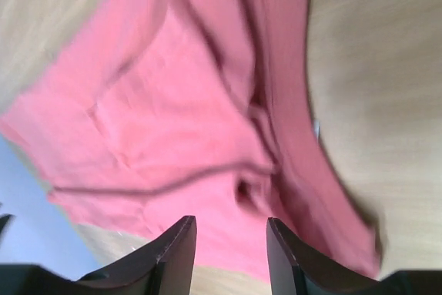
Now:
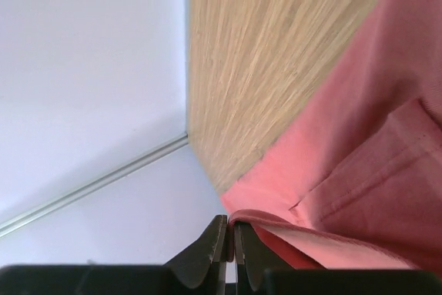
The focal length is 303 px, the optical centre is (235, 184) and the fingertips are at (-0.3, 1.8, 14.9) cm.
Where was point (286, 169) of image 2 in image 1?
[84, 70]
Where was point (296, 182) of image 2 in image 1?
[95, 83]
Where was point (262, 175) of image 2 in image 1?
[56, 81]
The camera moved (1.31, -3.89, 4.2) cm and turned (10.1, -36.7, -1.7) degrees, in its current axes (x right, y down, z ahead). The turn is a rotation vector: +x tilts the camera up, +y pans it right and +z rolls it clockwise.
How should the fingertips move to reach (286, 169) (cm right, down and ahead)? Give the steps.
Same point in image 1: (84, 70)
Lens distortion: small
Corrected for the turn = (84, 70) rotated by (-10.1, 36.7, 1.7) degrees = (294, 135)
Shift in y = 135 − 169 = -34 px
Pixels from centre = 135 − 184 = -49 px
Depth = (focal length × move down − pixels from centre × move ahead) / shift = (303 × (-3.89) − (-49) × 4.2) / (-34) = (-1178.67 − (-205.8)) / (-34) = -972.87 / (-34) = 28.6 cm
Right of the camera = (x − centre x) × depth / focal length = (286 − 235) × 28.6 / 303 = 4.8 cm
Down from the camera = (y − centre y) × depth / focal length = (169 − 184) × 28.6 / 303 = -1.4 cm
From the fingertips = (right, down, depth) − fingertips = (4.8, -1.4, 28.6) − (-0.3, 1.8, 14.9) = (5.1, -3.2, 13.7) cm
Would the fingertips close on that exact spot? no
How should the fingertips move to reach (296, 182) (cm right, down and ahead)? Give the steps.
Same point in image 1: (95, 83)
Lens distortion: small
Corrected for the turn = (95, 83) rotated by (-10.1, 36.7, 1.7) degrees = (303, 145)
Shift in y = 145 − 182 = -37 px
Pixels from centre = 145 − 184 = -39 px
Depth = (focal length × move down − pixels from centre × move ahead) / shift = (303 × (-3.89) − (-39) × 4.2) / (-37) = (-1178.67 − (-163.8)) / (-37) = -1014.87 / (-37) = 27.4 cm
Right of the camera = (x − centre x) × depth / focal length = (296 − 235) × 27.4 / 303 = 5.5 cm
Down from the camera = (y − centre y) × depth / focal length = (182 − 184) × 27.4 / 303 = -0.2 cm
From the fingertips = (right, down, depth) − fingertips = (5.5, -0.2, 27.4) − (-0.3, 1.8, 14.9) = (5.8, -2.0, 12.5) cm
Would the fingertips close on that exact spot? no
